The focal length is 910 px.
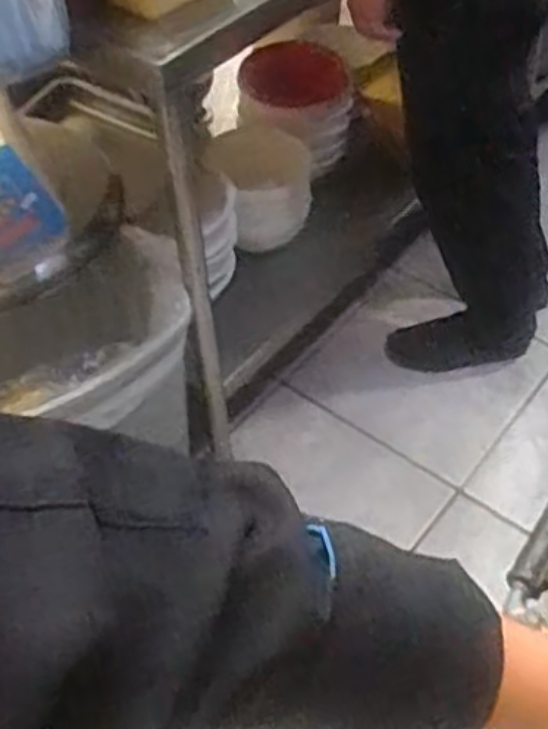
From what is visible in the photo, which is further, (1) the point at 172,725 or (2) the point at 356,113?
(2) the point at 356,113

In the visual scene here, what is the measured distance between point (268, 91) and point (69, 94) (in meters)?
0.432

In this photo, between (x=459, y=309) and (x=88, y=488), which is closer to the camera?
(x=88, y=488)

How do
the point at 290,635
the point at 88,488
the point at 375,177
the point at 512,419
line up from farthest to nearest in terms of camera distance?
the point at 375,177 → the point at 512,419 → the point at 290,635 → the point at 88,488

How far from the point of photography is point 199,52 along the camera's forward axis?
1.062 m

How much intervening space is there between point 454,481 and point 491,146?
709 millimetres

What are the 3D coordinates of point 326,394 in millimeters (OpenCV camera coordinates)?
(104, 54, 1765)

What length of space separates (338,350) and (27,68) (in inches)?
37.51

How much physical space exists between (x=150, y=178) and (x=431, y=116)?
63.2 cm

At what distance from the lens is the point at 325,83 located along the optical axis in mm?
1825

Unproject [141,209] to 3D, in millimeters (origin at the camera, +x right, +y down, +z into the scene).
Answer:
(-208, -248, 1429)

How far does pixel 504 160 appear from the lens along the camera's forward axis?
6.009 feet

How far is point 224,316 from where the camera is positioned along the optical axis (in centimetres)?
168.7

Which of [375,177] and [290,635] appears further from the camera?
[375,177]

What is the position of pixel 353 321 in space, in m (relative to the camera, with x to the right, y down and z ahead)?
(0.162, -0.091, 1.825)

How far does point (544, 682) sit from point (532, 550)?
1.089ft

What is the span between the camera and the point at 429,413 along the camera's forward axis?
1706 mm

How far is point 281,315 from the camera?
67.19 inches

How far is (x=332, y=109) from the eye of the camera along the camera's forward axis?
1.737 meters

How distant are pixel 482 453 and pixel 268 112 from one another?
2.574 ft

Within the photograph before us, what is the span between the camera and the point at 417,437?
1.664 metres

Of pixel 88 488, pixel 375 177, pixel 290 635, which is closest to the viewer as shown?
pixel 88 488

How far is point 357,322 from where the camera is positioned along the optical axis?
1823mm
